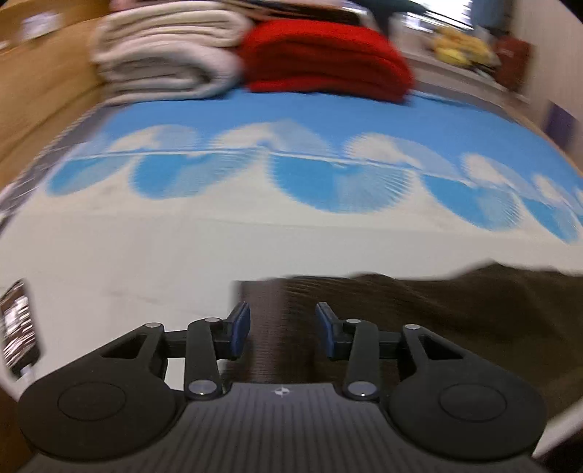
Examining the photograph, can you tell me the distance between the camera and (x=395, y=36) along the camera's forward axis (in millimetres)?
761

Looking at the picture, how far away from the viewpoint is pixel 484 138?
2.162ft

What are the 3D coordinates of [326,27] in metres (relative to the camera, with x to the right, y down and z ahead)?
(0.128, -0.658, 0.631)

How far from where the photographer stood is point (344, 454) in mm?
39

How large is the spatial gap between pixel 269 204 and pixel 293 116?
0.363 meters

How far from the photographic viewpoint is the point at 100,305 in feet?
0.962

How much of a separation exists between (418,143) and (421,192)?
21.6 cm

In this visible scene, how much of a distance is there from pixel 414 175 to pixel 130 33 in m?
1.029

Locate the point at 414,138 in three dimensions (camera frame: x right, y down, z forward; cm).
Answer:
(33.8, -26.6, 60.9)

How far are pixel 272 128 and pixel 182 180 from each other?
0.864 feet

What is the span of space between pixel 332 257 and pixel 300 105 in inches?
21.60

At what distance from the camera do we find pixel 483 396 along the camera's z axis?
0.150ft

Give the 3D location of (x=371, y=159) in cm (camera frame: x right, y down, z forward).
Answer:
(18.2, -17.2, 52.9)

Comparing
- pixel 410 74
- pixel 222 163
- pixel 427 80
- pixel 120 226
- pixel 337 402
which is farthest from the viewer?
pixel 427 80

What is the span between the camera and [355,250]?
0.367 m

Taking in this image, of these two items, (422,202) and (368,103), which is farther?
(368,103)

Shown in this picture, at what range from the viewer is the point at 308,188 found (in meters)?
0.456

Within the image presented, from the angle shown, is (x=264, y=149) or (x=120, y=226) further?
(x=264, y=149)

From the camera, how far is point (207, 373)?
6.5 centimetres

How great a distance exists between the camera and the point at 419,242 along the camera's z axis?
1.240 feet

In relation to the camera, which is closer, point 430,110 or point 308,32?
point 308,32

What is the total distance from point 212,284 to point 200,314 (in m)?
0.043

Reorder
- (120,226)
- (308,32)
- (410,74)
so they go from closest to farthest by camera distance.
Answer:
(120,226) < (308,32) < (410,74)
